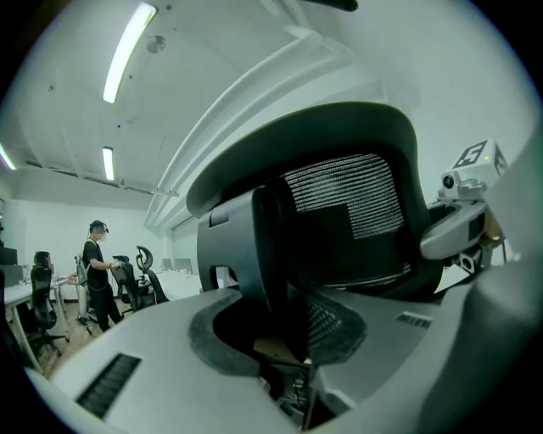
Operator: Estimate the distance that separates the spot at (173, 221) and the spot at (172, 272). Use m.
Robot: Best guess: 1.13 m.
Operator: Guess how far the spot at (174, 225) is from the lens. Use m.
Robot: The camera is 2.66 m from the spot at (174, 225).
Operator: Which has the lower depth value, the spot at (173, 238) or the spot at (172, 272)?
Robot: It looks like the spot at (172, 272) is nearer.
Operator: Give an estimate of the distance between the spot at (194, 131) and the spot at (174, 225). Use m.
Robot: I get 2.70 m.
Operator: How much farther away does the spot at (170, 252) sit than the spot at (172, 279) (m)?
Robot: The spot at (170, 252) sits 1.30 m further back.
